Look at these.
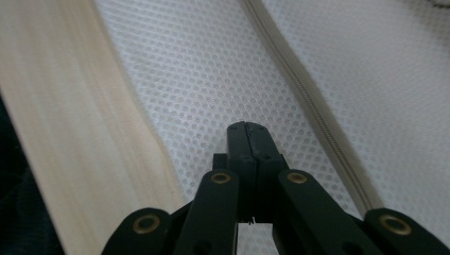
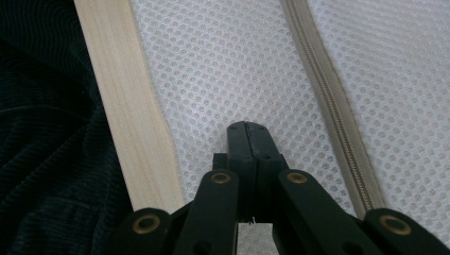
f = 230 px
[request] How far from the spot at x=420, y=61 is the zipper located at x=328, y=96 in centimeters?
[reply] 4.6 cm
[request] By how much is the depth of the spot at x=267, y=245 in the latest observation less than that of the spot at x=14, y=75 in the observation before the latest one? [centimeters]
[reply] 3.9 cm
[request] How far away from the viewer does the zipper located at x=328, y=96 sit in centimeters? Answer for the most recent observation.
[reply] 11.0 cm
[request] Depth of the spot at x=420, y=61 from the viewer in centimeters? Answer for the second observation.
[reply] 10.8 cm
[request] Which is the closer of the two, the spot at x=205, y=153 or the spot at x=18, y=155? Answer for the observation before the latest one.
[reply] the spot at x=205, y=153
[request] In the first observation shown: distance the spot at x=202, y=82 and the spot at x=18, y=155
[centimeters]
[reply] 13.8 cm
